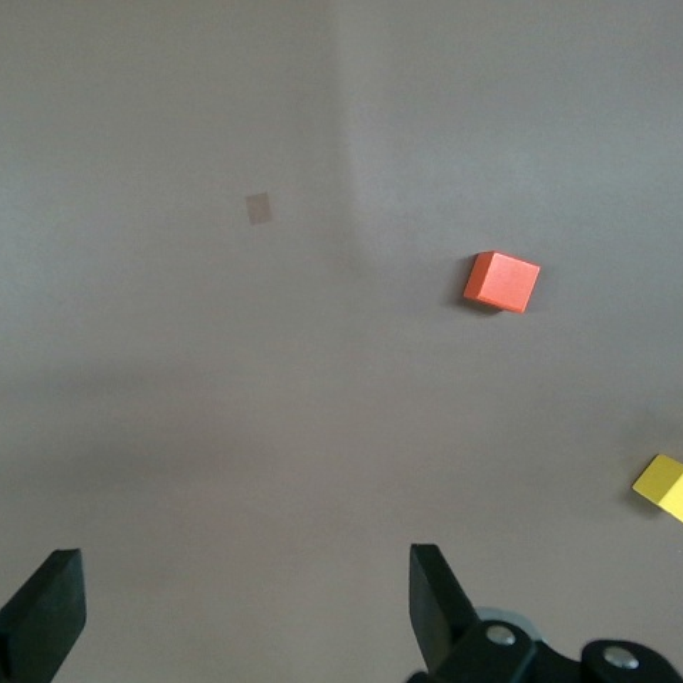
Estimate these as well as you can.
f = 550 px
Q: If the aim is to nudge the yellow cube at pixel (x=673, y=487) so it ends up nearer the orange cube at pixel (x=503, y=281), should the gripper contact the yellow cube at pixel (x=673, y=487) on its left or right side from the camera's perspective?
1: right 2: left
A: 1: right
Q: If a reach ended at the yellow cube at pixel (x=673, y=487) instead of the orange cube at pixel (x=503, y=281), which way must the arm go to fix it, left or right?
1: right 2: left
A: 2: left
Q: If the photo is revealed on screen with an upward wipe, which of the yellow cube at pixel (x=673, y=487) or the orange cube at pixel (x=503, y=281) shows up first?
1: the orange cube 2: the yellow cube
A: 2: the yellow cube
